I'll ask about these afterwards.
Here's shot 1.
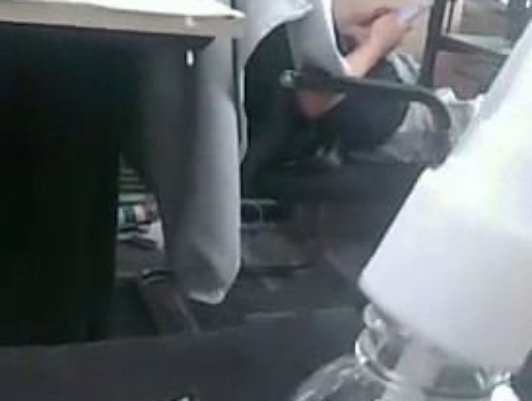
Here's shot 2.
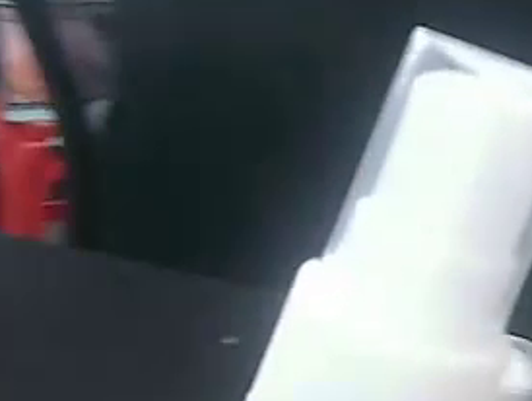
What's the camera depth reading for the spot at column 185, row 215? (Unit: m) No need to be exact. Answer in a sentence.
It's about 0.7 m away.
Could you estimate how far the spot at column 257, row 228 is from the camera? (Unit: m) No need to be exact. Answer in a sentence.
It's roughly 0.6 m from the lens.
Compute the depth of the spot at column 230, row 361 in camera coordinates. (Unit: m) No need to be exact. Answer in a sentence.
I'd say 0.4 m.
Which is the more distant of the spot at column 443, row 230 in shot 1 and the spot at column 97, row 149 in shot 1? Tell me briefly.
Probably the spot at column 97, row 149 in shot 1.
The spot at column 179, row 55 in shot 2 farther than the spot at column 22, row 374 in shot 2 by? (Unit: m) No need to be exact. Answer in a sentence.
I'd say 0.2 m.
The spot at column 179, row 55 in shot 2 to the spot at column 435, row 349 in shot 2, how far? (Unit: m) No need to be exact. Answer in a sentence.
The distance is about 0.5 m.
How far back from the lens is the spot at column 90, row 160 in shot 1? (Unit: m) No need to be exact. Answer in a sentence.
The depth is 1.5 m.
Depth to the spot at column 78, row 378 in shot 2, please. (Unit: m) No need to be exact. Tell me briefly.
0.4 m.
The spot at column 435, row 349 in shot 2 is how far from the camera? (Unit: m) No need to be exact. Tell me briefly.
Somewhere near 0.1 m.
